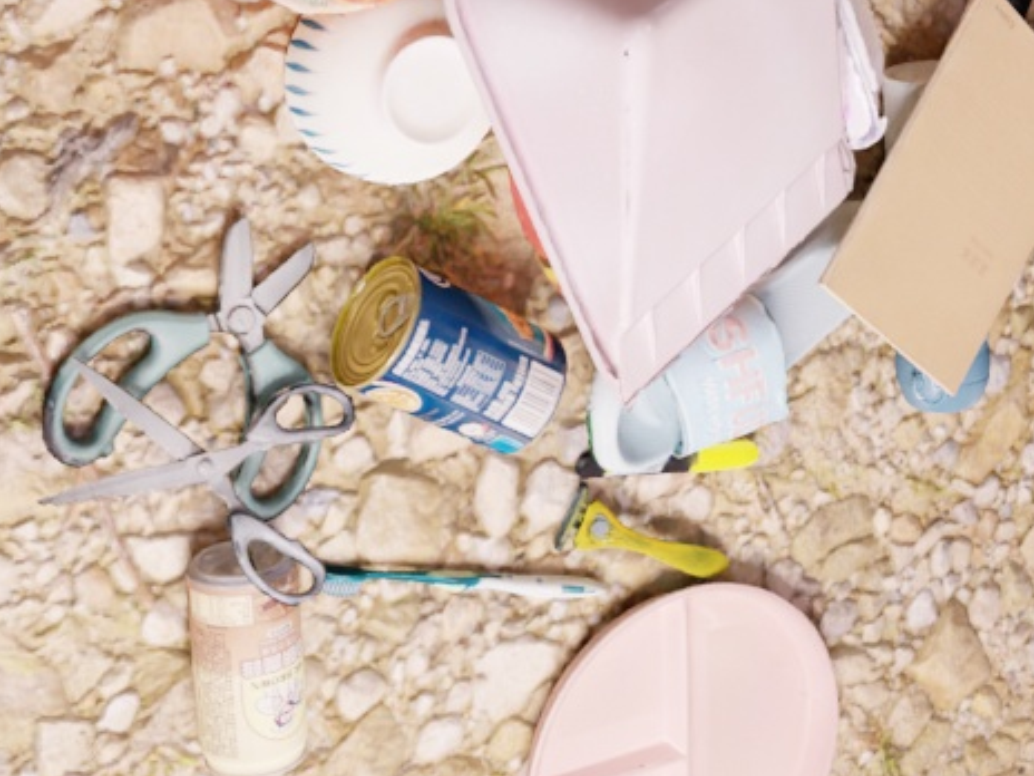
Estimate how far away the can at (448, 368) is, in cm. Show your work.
Edges: (342, 307), (558, 403)
Physical span parallel to the image plane ≈ 12.9 cm
Apparent span = √((558 − 342)² + (403 − 307)²) = 236 px
Focal length ≈ 2040 px
Distance from the camera = focal length × physical span ÷ apparent span = 2040 × 12.9 ÷ 236 = 111.5 cm
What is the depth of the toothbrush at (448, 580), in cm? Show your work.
Edges: (324, 580), (607, 587)
Physical span parallel to the image plane ≈ 16.3 cm
Apparent span = √((607 − 324)² + (587 − 580)²) = 283 px
Distance from the camera = focal length × physical span ÷ apparent span = 2040 × 16.3 ÷ 283 = 117.5 cm
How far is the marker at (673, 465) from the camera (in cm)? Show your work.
Edges: (574, 468), (759, 453)
Physical span parallel to the image plane ≈ 11.3 cm
Apparent span = √((759 − 574)² + (468 − 453)²) = 186 px
Distance from the camera = focal length × physical span ÷ apparent span = 2040 × 11.3 ÷ 186 = 123.9 cm
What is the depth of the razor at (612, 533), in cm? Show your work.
Edges: (573, 497), (724, 572)
Physical span parallel to the image plane ≈ 10.2 cm
Apparent span = √((724 − 573)² + (572 − 497)²) = 169 px
Distance from the camera = focal length × physical span ÷ apparent span = 2040 × 10.2 ÷ 169 = 123.1 cm
